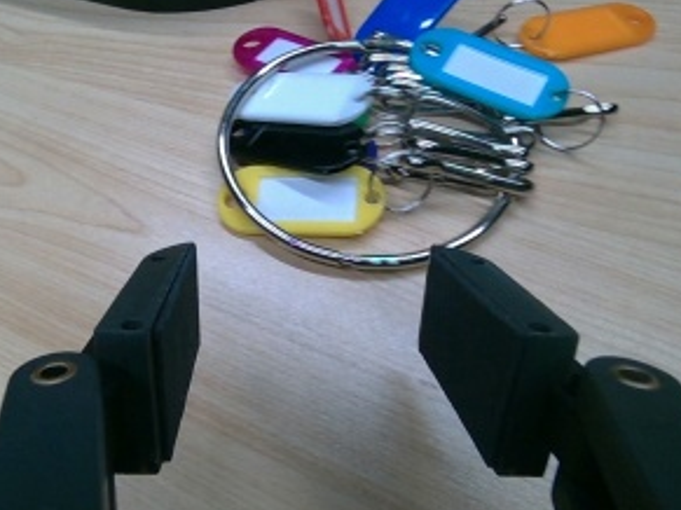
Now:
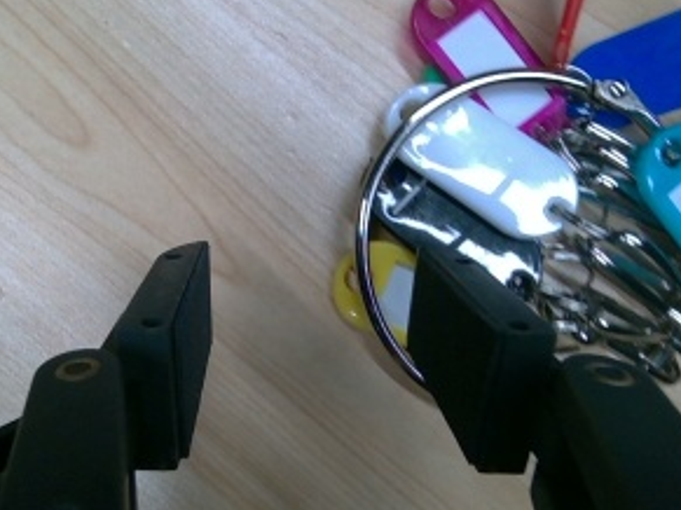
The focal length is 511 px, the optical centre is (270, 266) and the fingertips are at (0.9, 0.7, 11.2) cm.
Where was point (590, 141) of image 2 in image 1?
[377, 68]
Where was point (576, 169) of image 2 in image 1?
[370, 79]
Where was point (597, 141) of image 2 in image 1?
[380, 65]
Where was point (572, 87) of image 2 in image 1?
[351, 49]
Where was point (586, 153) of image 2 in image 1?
[376, 73]
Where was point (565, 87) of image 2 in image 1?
[347, 51]
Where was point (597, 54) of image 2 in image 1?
[364, 29]
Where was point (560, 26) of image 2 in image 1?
[327, 24]
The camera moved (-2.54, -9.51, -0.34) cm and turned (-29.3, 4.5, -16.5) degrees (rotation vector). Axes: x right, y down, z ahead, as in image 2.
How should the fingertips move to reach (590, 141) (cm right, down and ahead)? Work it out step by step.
In image 1: (377, 68)
Lens distortion: small
Without the rotation = (377, 68) rotated by (29.3, -4.5, 16.5) degrees = (491, -277)
Disparity in y = -277 - 141 = -418 px
Pixels from centre = -277 - 266 = -543 px
Depth = (focal length × move down - pixels from centre × move ahead) / disparity = (511 × (-9.51) - (-543) × (-0.34)) / (-418) = (-4859.61 - 184.62) / (-418) = -5044.23 / (-418) = 12.1 cm
Right of the camera = (x - centre x) × depth / focal length = (590 - 270) × 12.1 / 511 = 7.6 cm
Down from the camera = (y - centre y) × depth / focal length = (141 - 266) × 12.1 / 511 = -3.0 cm
From the fingertips = (right, down, depth) - fingertips = (7.6, -3.0, 12.1) - (0.9, 0.7, 11.2) = (6.7, -3.7, 0.9) cm
If I closed now, would that point be between the fingertips? no
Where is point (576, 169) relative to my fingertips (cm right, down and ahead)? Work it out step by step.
In image 1: (370, 79)
Lens distortion: small
Without the rotation = (370, 79) rotated by (29.3, -4.5, 16.5) degrees = (475, -261)
Disparity in y = -261 - 169 = -430 px
Pixels from centre = -261 - 266 = -527 px
Depth = (focal length × move down - pixels from centre × move ahead) / disparity = (511 × (-9.51) - (-527) × (-0.34)) / (-430) = (-4859.61 - 179.18) / (-430) = -5038.79 / (-430) = 11.7 cm
Right of the camera = (x - centre x) × depth / focal length = (576 - 270) × 11.7 / 511 = 7.0 cm
Down from the camera = (y - centre y) × depth / focal length = (169 - 266) × 11.7 / 511 = -2.2 cm
From the fingertips = (right, down, depth) - fingertips = (7.0, -2.2, 11.7) - (0.9, 0.7, 11.2) = (6.1, -2.9, 0.5) cm
If I closed now, would that point be between the fingertips? no
